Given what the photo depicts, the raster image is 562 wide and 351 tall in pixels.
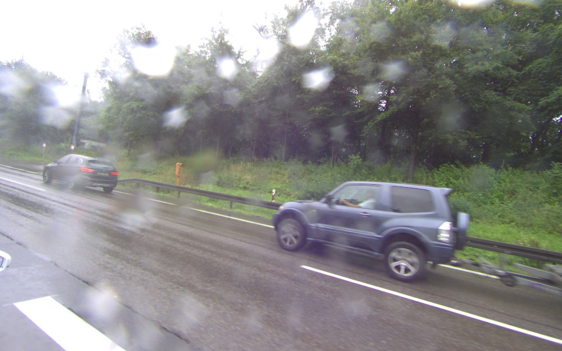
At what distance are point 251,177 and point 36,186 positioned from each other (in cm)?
1043

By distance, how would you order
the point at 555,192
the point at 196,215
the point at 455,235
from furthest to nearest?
the point at 555,192, the point at 196,215, the point at 455,235

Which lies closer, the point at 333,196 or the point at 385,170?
the point at 333,196

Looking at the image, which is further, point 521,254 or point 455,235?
point 521,254

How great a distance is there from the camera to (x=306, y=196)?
1527cm

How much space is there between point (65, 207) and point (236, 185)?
9.89 metres

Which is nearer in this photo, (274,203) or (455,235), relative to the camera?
(455,235)

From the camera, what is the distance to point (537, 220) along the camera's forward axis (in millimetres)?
10768

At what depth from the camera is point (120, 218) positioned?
8.11 meters

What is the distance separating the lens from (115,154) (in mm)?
30011

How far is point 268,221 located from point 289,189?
451 centimetres

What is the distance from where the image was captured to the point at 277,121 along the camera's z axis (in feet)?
79.3

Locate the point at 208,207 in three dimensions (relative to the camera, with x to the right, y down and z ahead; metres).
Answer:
(-3.68, 1.14, 14.47)

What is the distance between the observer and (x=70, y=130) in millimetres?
59230

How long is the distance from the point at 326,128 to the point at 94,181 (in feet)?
44.7

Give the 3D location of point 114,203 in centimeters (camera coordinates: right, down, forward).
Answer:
(-623, 72, 1076)

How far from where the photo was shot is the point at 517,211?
39.5 feet

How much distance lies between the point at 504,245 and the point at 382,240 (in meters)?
5.29

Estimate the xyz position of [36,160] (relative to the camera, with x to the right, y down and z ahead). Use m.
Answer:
(-36.10, -3.22, 42.49)

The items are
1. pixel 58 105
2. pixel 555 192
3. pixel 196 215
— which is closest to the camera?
pixel 196 215

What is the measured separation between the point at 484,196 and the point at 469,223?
368 inches

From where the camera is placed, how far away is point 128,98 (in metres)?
27.4

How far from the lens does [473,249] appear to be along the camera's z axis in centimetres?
506
